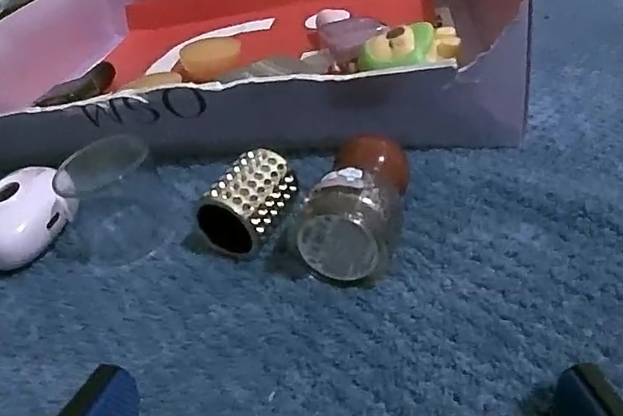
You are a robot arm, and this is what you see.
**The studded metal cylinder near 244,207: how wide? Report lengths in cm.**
2.4 cm.

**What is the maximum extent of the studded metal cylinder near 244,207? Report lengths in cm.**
3.7 cm.

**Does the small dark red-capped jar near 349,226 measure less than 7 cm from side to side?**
Yes.

